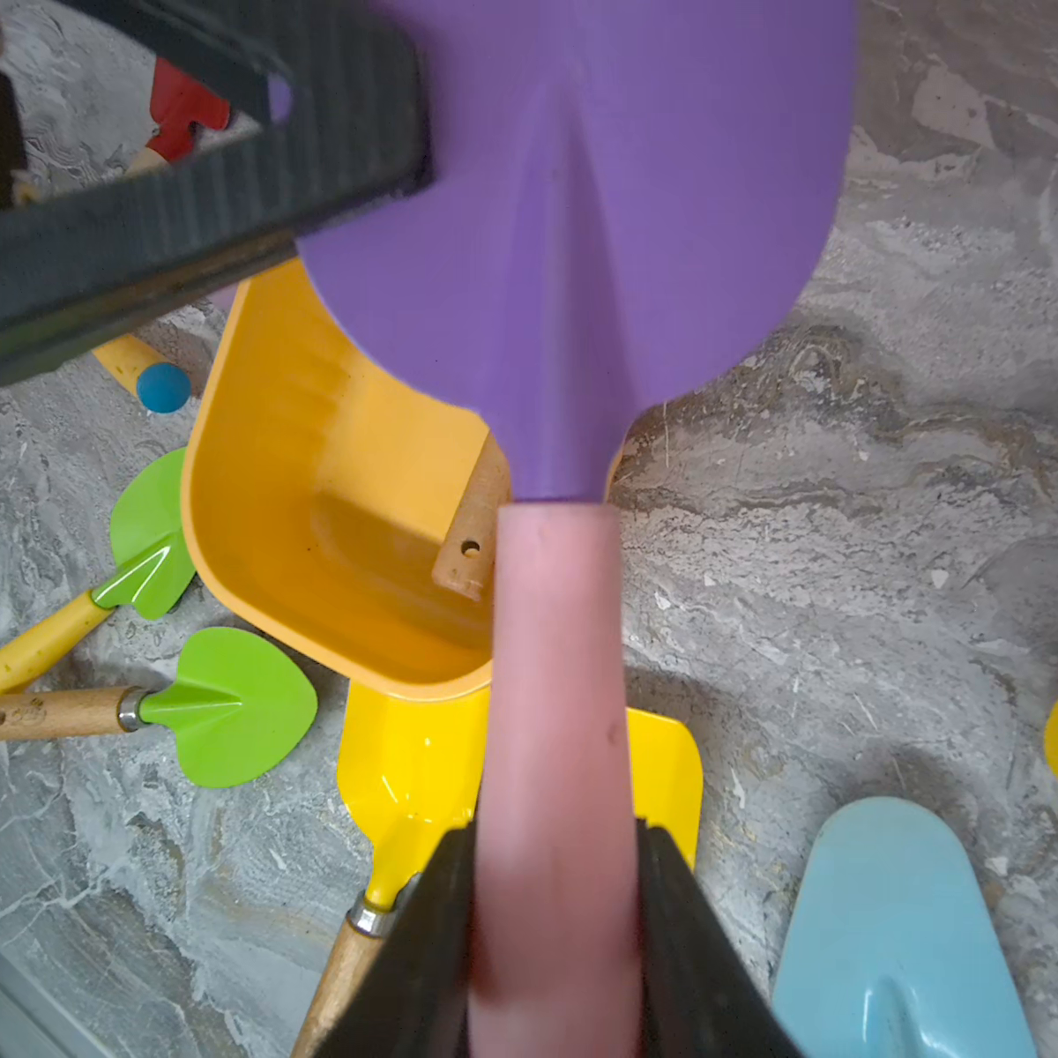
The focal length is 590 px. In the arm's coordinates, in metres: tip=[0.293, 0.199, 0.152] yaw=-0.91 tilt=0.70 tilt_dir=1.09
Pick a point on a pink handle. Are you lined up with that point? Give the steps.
Pink handle: at (555, 713)
Going straight down, the gripper lands at: (563, 859)
Error right in the image ≈ 0.008 m
Error up in the image ≈ 0.024 m
Image right, in the arm's axes = (cos(yaw), sin(yaw)) = (cos(-0.91), sin(-0.91)) = (0.614, -0.790)
Image up, in the arm's axes = (-sin(yaw), cos(yaw)) = (0.790, 0.614)
Move = error right × image right + error up × image up = 0.008 × (0.614, -0.790) + 0.024 × (0.790, 0.614) = (0.024, 0.008) m
Goal = tip + move = (0.293, 0.199) + (0.024, 0.008) = (0.317, 0.207) m
Distance to move = √(0.024² + 0.008²) = 0.025 m
Lined up (within 0.02 m)? 0.025 ≥ 0.02, so no
